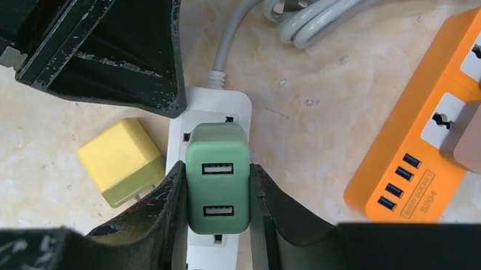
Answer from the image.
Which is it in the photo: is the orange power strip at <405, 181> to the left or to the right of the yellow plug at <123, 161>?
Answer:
Right.
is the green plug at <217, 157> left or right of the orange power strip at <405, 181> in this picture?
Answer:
Left.
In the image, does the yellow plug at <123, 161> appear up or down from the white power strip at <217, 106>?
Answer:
Down.
